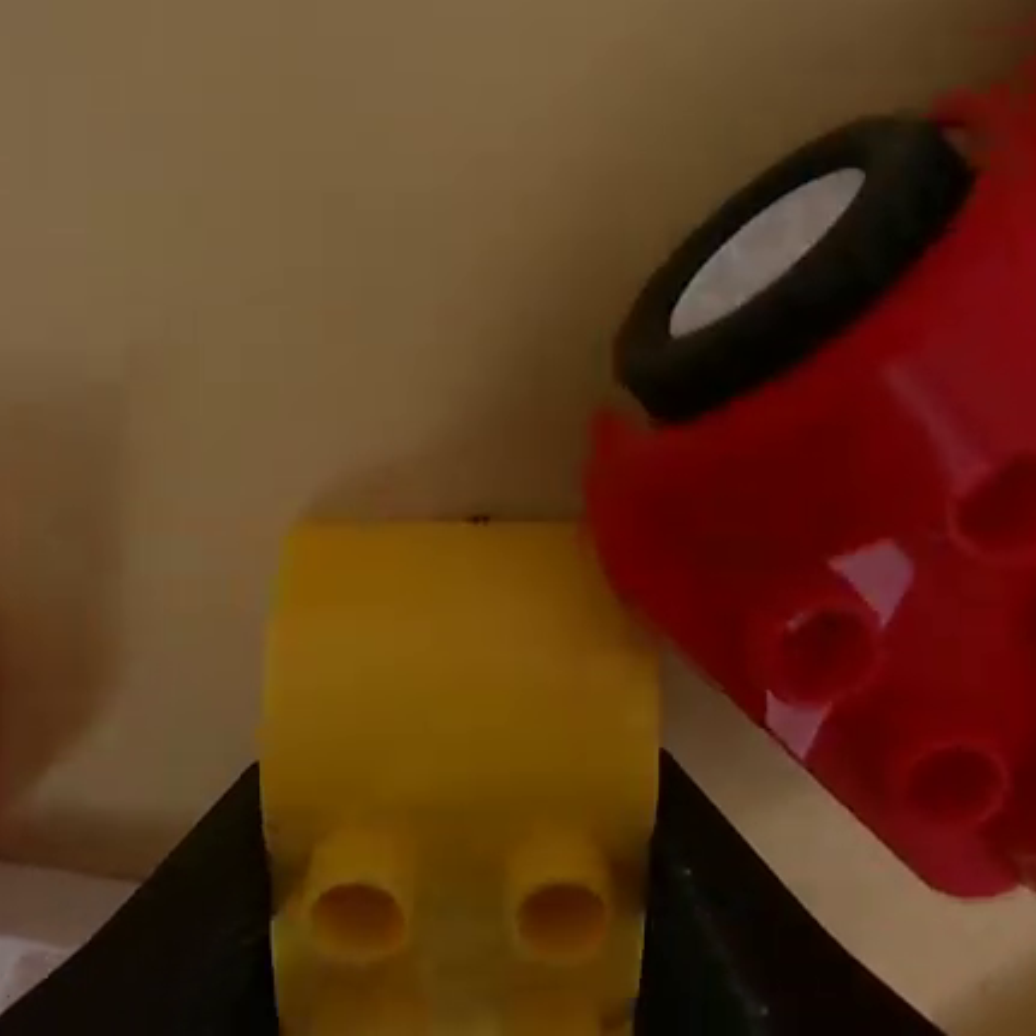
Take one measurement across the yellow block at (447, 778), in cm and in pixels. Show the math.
True span ≈ 3.0 cm
Edge pixels: (260, 778), (657, 778)
Span in pixels = 657 − 260 = 397 px
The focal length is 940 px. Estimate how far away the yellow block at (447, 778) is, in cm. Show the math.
Distance = focal length × true span / span in pixels = 940 × 3.0 / 397 = 7.1 cm
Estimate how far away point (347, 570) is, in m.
0.080
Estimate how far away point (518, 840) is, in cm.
7.2
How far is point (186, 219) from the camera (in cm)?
8.1
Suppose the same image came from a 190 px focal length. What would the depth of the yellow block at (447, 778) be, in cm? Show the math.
Distance = focal length × true span / span in pixels = 190 × 3.0 / 397 = 1.4 cm
